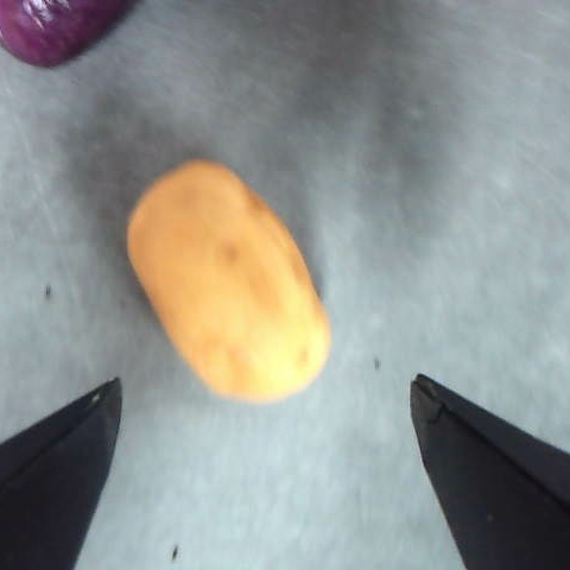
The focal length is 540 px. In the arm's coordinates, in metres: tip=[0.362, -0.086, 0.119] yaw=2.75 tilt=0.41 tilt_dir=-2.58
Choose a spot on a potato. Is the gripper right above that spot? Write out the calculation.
Potato: at (229, 283)
Spot straight below the gripper: (229, 360)
Error right in the image: about 0.000 m
Error up in the image: about 0.027 m
Image right, in the arm's axes = (cos(yaw), sin(yaw)) = (cos(2.75), sin(2.75)) = (-0.924, 0.382)
Image up, in the arm's axes = (-sin(yaw), cos(yaw)) = (-0.382, -0.924)
Move = error right * image right + error up * image up = 0.000 * (-0.924, 0.382) + 0.027 * (-0.382, -0.924) = (-0.010, -0.025) m
New position = tip + move = (0.362, -0.086) + (-0.010, -0.025) = (0.352, -0.111) m
Length of the move = sqrt((-0.010)^2 + (-0.025)^2) = 0.027 m
Lined up (within 0.02 m)? 0.027 >= 0.02, so no
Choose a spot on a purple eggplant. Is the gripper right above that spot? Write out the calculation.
Purple eggplant: at (52, 24)
Spot straight below the gripper: (229, 360)
Error right in the image: about -0.057 m
Error up in the image: about 0.117 m
Image right, in the arm's axes = (cos(yaw), sin(yaw)) = (cos(2.75), sin(2.75)) = (-0.924, 0.382)
Image up, in the arm's axes = (-sin(yaw), cos(yaw)) = (-0.382, -0.924)
Move = error right * image right + error up * image up = -0.057 * (-0.924, 0.382) + 0.117 * (-0.382, -0.924) = (0.008, -0.130) m
New position = tip + move = (0.362, -0.086) + (0.008, -0.130) = (0.370, -0.216) m
Length of the move = sqrt(0.008^2 + (-0.130)^2) = 0.130 m
Lined up (within 0.02 m)? 0.130 >= 0.02, so no
